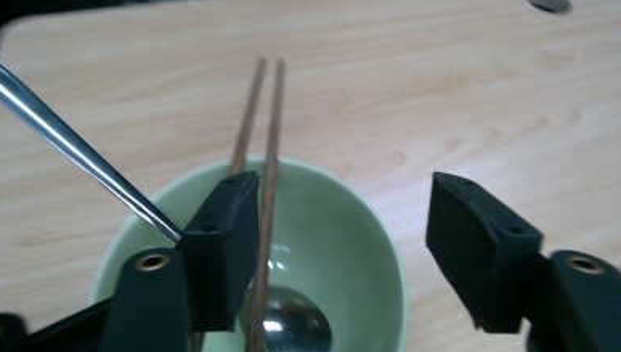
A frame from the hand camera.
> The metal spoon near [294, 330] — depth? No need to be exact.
16 centimetres
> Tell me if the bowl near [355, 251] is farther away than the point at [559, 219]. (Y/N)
N
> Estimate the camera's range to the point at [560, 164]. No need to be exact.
26 centimetres
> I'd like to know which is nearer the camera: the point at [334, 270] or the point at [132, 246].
The point at [132, 246]
